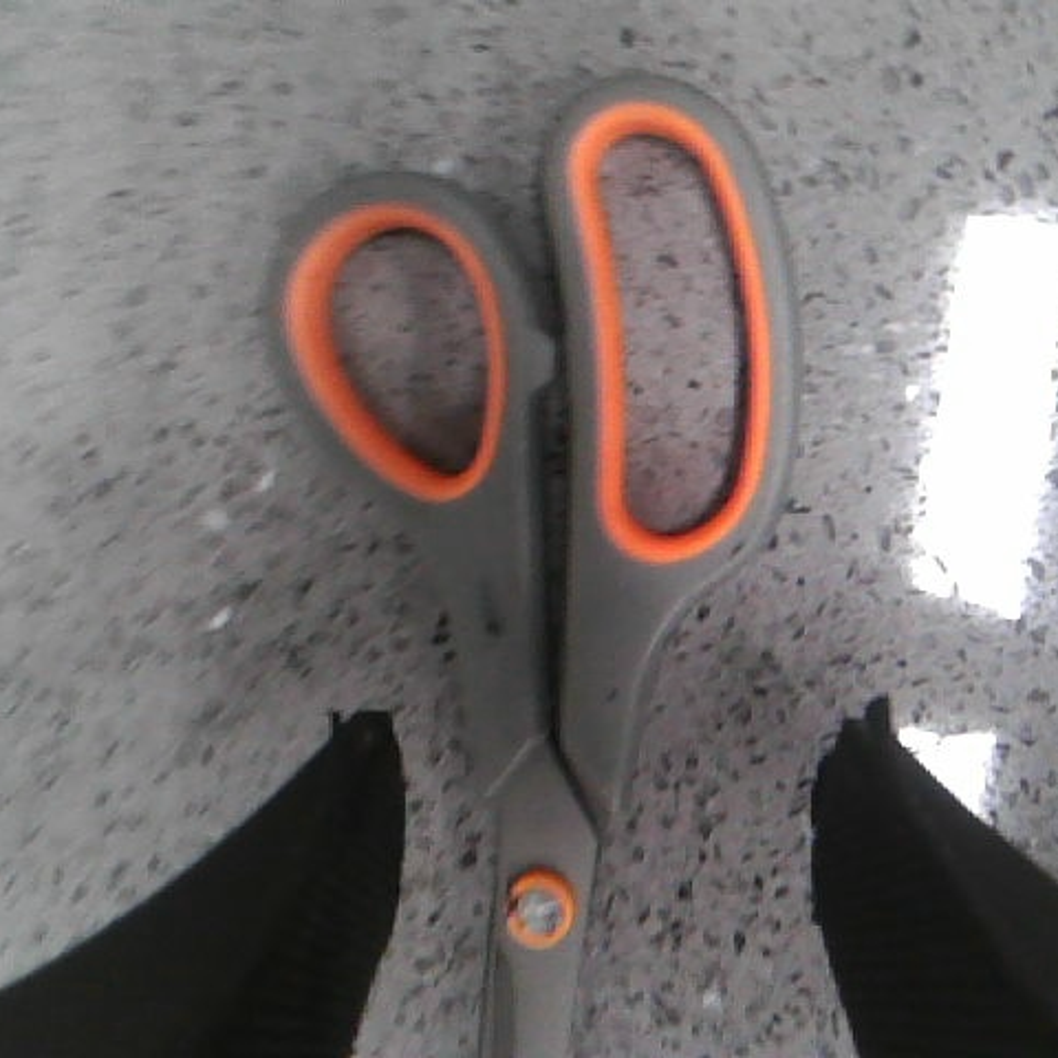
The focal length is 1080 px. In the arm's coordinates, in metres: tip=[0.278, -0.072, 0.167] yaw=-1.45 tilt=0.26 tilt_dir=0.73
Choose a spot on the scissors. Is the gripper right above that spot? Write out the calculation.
Scissors: at (571, 552)
Going straight down, the gripper lands at: (651, 672)
Error right in the image ≈ -0.013 m
Error up in the image ≈ 0.017 m
Image right, in the arm's axes = (cos(yaw), sin(yaw)) = (cos(-1.45), sin(-1.45)) = (0.121, -0.993)
Image up, in the arm's axes = (-sin(yaw), cos(yaw)) = (0.993, 0.121)
Move = error right × image right + error up × image up = -0.013 × (0.121, -0.993) + 0.017 × (0.993, 0.121) = (0.015, 0.015) m
Target = tip + move = (0.278, -0.072) + (0.015, 0.015) = (0.293, -0.057) m
Length of the move = √(0.015² + 0.015²) = 0.021 m
Lined up (within 0.02 m)? 0.021 ≥ 0.02, so no
